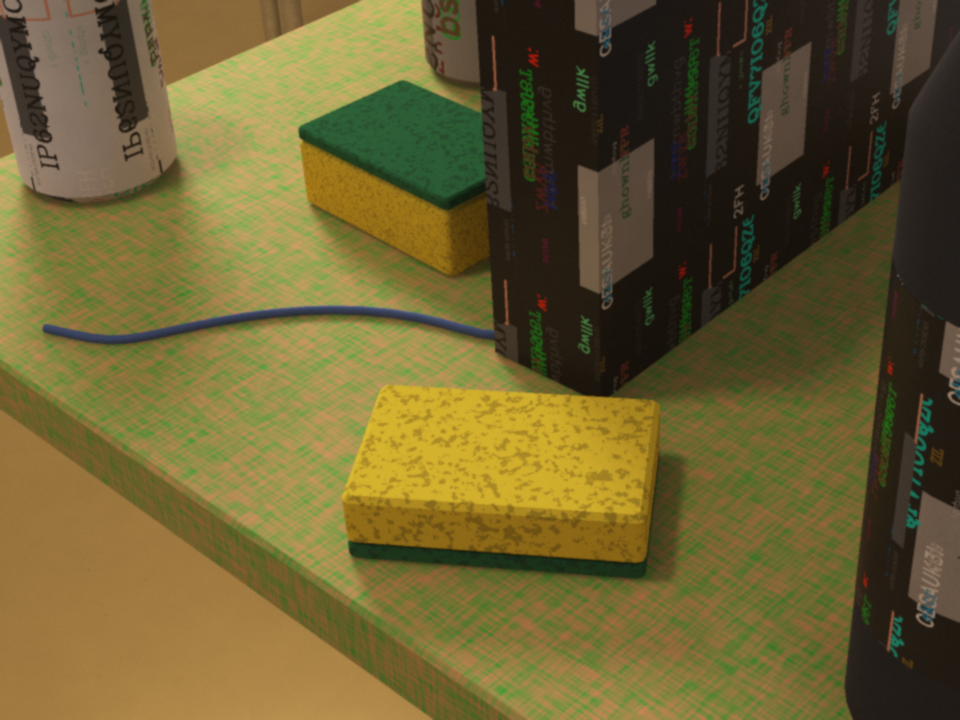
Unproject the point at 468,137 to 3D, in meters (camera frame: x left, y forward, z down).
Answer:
(0.005, 0.697, -0.095)

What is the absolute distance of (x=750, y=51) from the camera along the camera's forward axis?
59.0cm

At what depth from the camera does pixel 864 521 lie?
44.2 centimetres

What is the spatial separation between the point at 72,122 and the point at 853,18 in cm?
33.7

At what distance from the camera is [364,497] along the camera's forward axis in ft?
1.723

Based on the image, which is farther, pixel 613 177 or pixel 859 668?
pixel 613 177

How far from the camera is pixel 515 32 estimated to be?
541 mm

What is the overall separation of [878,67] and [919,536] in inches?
12.25

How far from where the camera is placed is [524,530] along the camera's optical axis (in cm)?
52.0

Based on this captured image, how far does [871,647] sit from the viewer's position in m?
0.448

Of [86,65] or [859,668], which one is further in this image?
[86,65]

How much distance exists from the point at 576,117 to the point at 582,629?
6.61 inches

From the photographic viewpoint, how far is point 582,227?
1.848 ft

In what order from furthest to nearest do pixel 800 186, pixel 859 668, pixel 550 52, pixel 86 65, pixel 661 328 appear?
pixel 86 65 → pixel 800 186 → pixel 661 328 → pixel 550 52 → pixel 859 668

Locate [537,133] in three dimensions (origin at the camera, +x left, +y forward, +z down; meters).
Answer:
(-0.020, 0.557, -0.078)

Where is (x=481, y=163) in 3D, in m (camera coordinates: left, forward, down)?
(-0.001, 0.678, -0.082)

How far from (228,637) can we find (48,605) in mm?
203

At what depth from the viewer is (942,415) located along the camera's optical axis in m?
0.386

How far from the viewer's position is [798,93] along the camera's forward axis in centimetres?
62.7

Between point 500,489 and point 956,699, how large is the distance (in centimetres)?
16.0

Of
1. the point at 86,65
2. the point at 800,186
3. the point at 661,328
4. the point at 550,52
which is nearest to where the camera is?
the point at 550,52

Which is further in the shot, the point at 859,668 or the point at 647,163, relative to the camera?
the point at 647,163

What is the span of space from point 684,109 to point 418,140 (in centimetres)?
16.0
